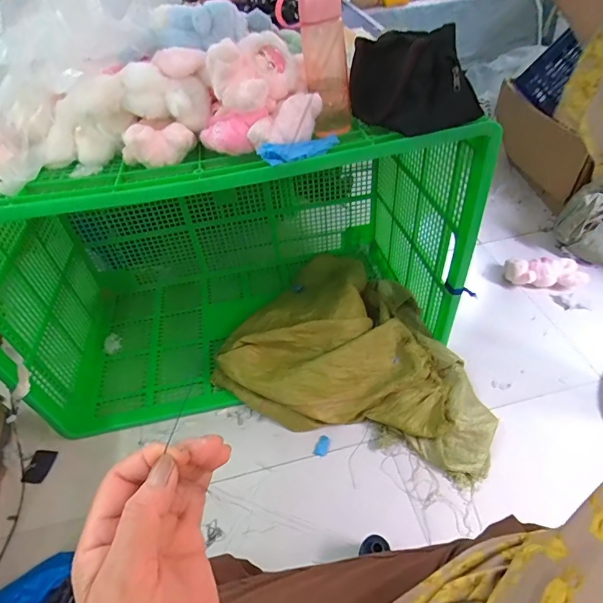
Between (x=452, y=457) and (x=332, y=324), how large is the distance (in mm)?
419

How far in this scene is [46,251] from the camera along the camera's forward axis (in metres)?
1.138

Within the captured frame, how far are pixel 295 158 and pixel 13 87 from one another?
43.9cm

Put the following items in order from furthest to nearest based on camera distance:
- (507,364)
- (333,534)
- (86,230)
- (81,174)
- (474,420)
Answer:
(86,230) → (507,364) → (474,420) → (333,534) → (81,174)

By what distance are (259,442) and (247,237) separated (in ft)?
2.283

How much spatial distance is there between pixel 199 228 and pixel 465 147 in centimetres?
86.5

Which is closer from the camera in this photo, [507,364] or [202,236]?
[507,364]

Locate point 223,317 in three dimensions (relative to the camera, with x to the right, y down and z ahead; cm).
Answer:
(-25.8, 5.2, 135.2)

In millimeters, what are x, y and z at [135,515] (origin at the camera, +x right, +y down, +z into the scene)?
(-85, 110, 210)

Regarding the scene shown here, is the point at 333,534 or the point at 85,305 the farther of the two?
the point at 85,305

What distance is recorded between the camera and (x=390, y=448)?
0.997m

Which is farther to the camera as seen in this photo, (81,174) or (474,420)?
(474,420)

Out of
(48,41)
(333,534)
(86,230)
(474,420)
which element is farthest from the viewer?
(86,230)

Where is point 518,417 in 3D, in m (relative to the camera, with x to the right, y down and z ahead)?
(0.585, 0.313, 1.107)

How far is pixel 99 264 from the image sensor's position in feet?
4.506

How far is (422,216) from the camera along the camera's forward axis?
1.059 meters

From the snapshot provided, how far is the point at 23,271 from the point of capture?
1.023m

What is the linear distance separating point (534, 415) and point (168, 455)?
113.0cm

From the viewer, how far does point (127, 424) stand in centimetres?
108.2

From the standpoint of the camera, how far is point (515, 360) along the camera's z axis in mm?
1164

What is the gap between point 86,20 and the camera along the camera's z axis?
0.643 metres

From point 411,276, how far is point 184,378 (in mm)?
721

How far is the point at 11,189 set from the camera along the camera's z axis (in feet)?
2.147
